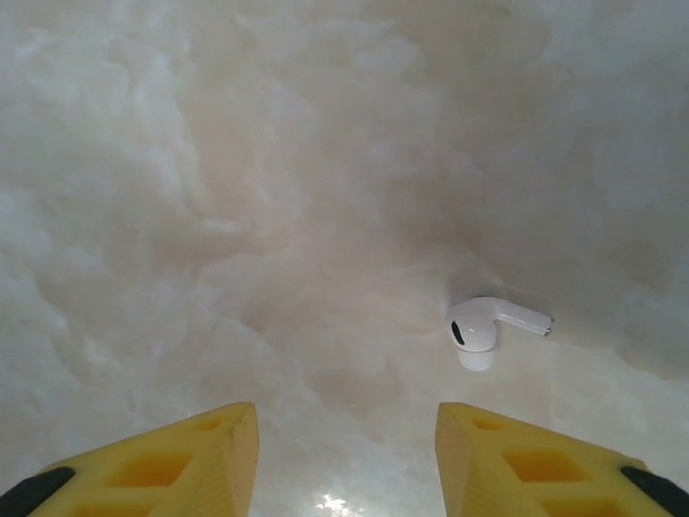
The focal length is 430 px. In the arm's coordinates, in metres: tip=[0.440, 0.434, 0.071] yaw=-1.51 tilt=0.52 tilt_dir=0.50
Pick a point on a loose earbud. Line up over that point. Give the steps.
Loose earbud: pixel (480, 329)
Spot straight below the gripper: (385, 366)
Offset right in the image ≈ 0.032 m
Offset up in the image ≈ 0.015 m
Image right, in the arm's axes = (cos(yaw), sin(yaw)) = (cos(-1.51), sin(-1.51)) = (0.061, -0.998)
Image up, in the arm's axes = (-sin(yaw), cos(yaw)) = (0.998, 0.061)
Move = offset right · image right + offset up · image up = 0.032 · (0.061, -0.998) + 0.015 · (0.998, 0.061) = (0.017, -0.031) m
New position = tip + move = (0.440, 0.434) + (0.017, -0.031) = (0.457, 0.403) m
Length of the move = √(0.017² + (-0.031)²) = 0.035 m
Lined up to begin with (within 0.02 m)? 0.035 ≥ 0.02, so no
